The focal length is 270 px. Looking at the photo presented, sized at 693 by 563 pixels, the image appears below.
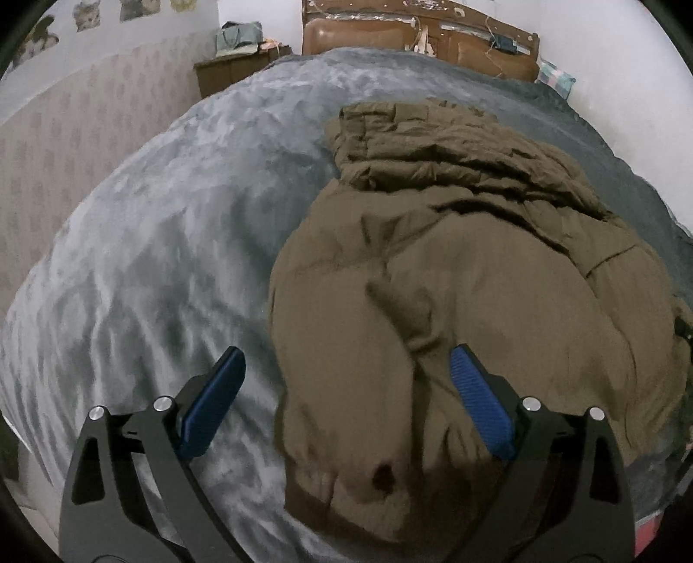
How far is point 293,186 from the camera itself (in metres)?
0.292

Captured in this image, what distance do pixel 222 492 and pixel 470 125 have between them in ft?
1.551

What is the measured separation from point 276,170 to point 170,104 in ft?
5.337

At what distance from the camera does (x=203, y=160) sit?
0.342 m

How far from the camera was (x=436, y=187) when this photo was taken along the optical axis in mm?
271

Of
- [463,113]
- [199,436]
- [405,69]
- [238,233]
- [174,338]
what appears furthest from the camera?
[405,69]

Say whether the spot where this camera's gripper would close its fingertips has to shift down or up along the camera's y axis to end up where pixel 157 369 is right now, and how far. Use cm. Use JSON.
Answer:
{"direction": "down", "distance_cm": 2.9}

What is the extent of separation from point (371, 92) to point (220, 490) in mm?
848

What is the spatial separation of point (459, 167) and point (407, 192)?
0.075 metres

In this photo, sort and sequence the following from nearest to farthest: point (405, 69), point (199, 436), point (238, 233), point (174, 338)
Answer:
point (199, 436)
point (174, 338)
point (238, 233)
point (405, 69)

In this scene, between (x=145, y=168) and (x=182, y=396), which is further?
(x=145, y=168)

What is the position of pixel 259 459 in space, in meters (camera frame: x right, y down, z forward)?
(-0.048, 0.102, 0.120)

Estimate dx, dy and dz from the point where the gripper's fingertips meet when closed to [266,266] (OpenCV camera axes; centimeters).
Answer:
(-6.6, -4.6, 8.7)

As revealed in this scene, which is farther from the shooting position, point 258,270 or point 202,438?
point 258,270

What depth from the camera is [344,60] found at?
101.9cm

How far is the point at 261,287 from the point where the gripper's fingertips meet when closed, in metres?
0.102

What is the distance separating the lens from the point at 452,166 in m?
0.270

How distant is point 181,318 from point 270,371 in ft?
0.281

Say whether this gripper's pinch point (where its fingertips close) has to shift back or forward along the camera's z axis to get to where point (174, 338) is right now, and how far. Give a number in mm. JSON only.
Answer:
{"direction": "forward", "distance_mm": 35}

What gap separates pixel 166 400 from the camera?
0.064 m

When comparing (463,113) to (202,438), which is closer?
(202,438)

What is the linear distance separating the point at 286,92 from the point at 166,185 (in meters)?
0.468

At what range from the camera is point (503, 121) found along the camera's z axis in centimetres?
67.5

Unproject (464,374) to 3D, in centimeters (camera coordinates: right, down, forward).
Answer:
(4.8, 3.8, 9.5)

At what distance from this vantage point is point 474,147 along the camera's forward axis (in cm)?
26.6

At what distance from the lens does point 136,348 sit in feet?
0.500

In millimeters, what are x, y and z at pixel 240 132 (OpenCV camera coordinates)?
(-191, -268, 407)
